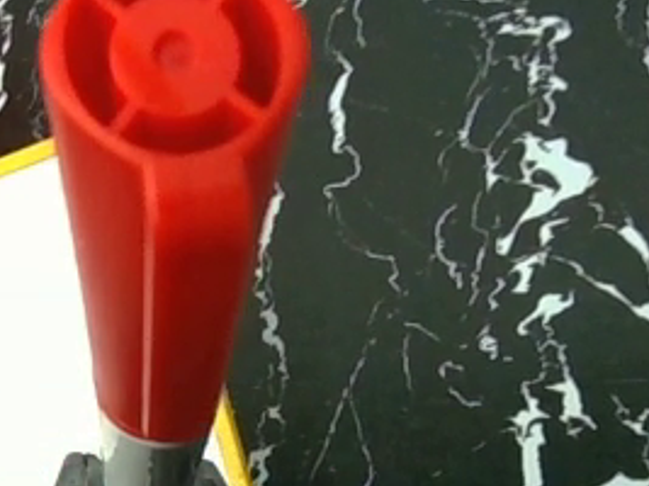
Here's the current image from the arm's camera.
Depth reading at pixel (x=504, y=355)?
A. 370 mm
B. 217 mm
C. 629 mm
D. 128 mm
A
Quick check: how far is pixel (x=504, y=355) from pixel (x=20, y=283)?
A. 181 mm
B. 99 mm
A
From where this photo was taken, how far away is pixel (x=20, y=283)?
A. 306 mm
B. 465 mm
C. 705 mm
A
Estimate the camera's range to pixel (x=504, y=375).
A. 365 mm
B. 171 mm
A
